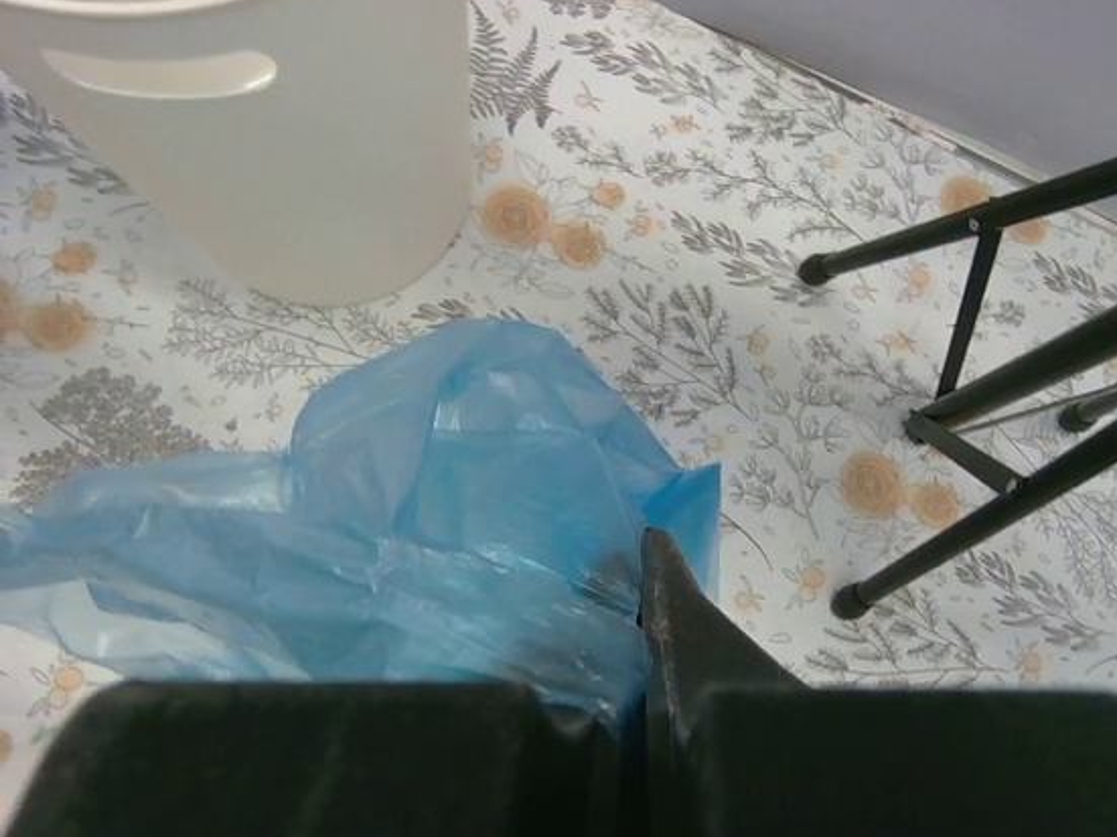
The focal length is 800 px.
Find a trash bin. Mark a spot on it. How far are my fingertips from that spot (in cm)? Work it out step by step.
Where the fingertips would meet: at (642, 549), depth: about 14.9 cm
Trash bin: at (276, 94), depth: about 25.2 cm
Forward = object depth - fingertip depth = 25.2 - 14.9 = 10.3 cm
Right of the fingertips: about -11.8 cm
Down from the fingertips: about -13.2 cm
Total distance = sqrt(forward^2 + right^2 + down^2) = sqrt(10.3^2 + (-11.8)^2 + (-13.2)^2) = 20.5 cm
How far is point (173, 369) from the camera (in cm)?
42.2
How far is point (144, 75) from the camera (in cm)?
23.0
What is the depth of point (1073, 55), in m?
0.454
